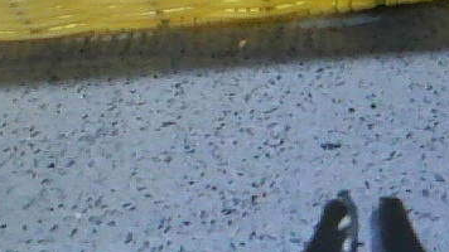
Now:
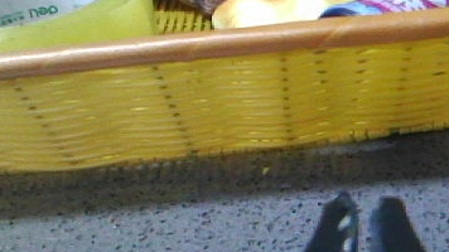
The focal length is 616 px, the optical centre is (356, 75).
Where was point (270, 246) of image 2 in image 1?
[247, 116]
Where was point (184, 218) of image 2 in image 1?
[156, 89]
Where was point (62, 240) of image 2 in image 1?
[25, 109]
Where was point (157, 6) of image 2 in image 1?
out of view
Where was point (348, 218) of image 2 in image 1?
on the gripper
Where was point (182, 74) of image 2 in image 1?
out of view
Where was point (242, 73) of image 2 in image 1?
out of view
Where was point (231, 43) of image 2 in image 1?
out of view
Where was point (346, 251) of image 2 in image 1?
on the gripper
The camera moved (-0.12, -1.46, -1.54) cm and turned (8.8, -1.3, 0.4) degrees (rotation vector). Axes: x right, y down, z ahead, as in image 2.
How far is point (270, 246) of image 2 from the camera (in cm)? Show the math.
Match in image 1: (247, 116)
Lens distortion: small
Corrected for the turn = (247, 116) rotated by (-8.8, 1.3, -0.4) degrees = (260, 213)
Disparity in y = 213 - 246 = -33 px
Pixels from centre = 213 - 75 = 138 px
Depth = (focal length * move down - pixels from centre * move ahead) / disparity = (616 * (-1.46) - 138 * (-1.54)) / (-33) = (-899.36 - (-212.52)) / (-33) = -686.84 / (-33) = 20.8 cm
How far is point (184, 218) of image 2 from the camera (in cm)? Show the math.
Match in image 1: (156, 89)
Lens distortion: small
Corrected for the turn = (156, 89) rotated by (-8.8, 1.3, -0.4) degrees = (169, 186)
Disparity in y = 186 - 218 = -32 px
Pixels from centre = 186 - 75 = 111 px
Depth = (focal length * move down - pixels from centre * move ahead) / disparity = (616 * (-1.46) - 111 * (-1.54)) / (-32) = (-899.36 - (-170.94)) / (-32) = -728.42 / (-32) = 22.8 cm
